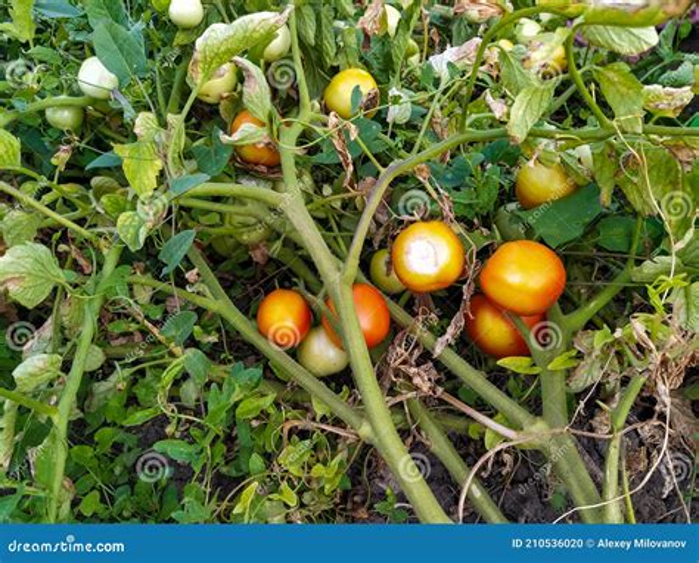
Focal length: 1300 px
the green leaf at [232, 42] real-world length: 8.2 cm.
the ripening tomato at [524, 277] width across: 6.4 cm.
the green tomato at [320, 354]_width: 3.9 cm.
